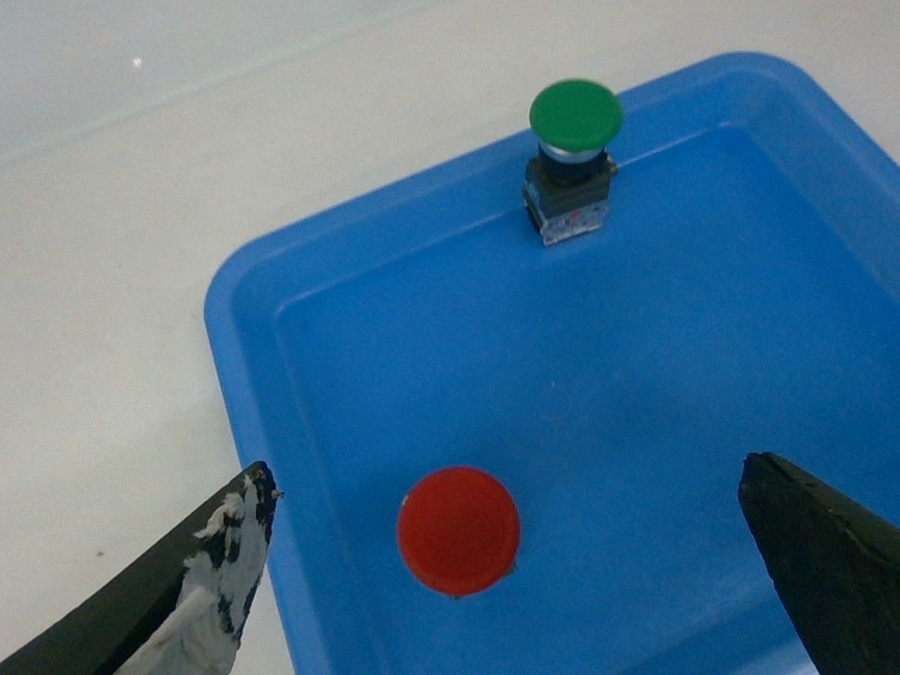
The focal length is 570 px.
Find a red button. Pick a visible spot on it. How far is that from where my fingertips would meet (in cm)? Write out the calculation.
Where the fingertips would meet: pixel (513, 480), depth ≈ 10.0 cm
Red button: pixel (459, 530), depth ≈ 17.4 cm
Forward = object depth − fingertip depth = 17.4 − 10.0 = 7.4 cm
Right of the fingertips ≈ -1.0 cm
Down from the fingertips ≈ 3.2 cm
Total distance = √(forward² + right² + down²) = √(7.4² + (-1.0)² + 3.2²) = 8.1 cm
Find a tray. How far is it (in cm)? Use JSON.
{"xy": [253, 338], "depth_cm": 26.9}
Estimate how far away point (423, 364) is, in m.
0.276
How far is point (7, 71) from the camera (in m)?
0.346
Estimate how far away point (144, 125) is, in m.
0.366
